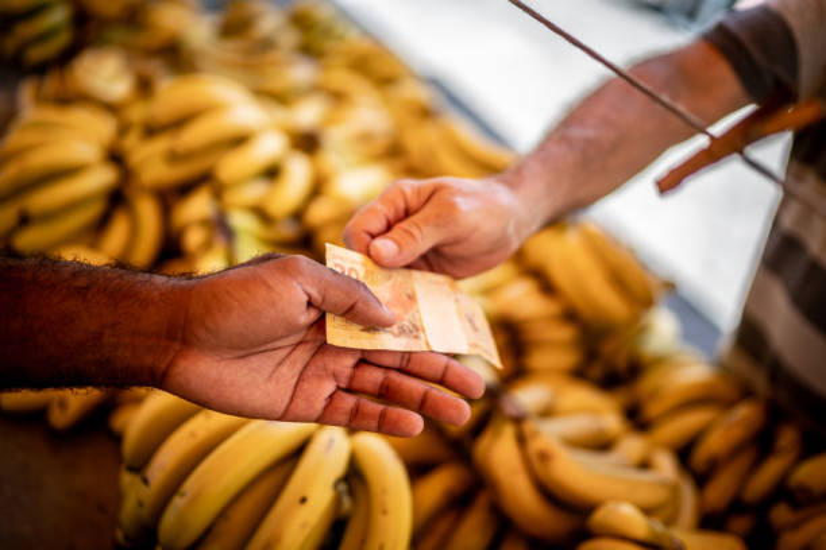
> For a 9 cm opening, is the paper money narrow enough?
[a] No
[b] Yes
b
> Planning a pinch grasp on the banana near (591, 476): how wide is it?
[a] 4 cm
[b] 2 cm
[c] 8 cm
a
> How far is the bunch of banana near (591, 274) to the paper money near (412, 310)?
[a] 21 cm
[b] 31 cm
[c] 14 cm
b
